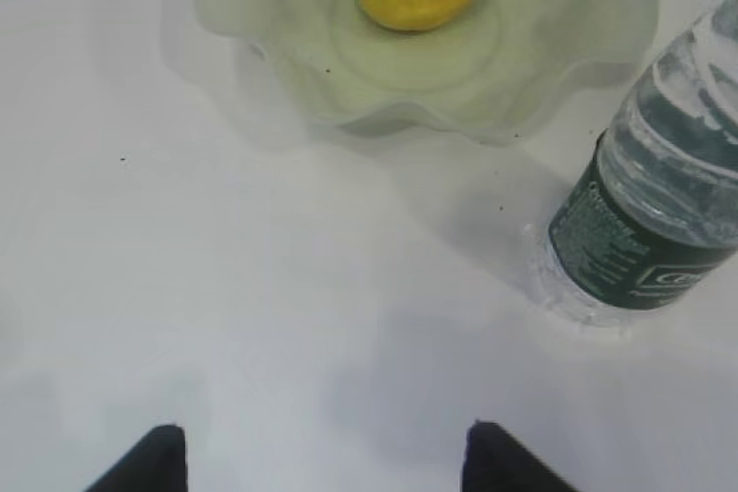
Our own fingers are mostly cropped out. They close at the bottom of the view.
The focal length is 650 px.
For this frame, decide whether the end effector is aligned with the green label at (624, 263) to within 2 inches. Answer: no
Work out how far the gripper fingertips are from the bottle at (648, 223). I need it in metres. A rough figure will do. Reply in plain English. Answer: The gap from the gripper tips to the bottle at (648, 223) is around 0.15 metres.
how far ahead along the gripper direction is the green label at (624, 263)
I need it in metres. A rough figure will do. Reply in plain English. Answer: Counting only the direction the gripper points, the green label at (624, 263) is ahead of the jaw tips by 0.12 metres.
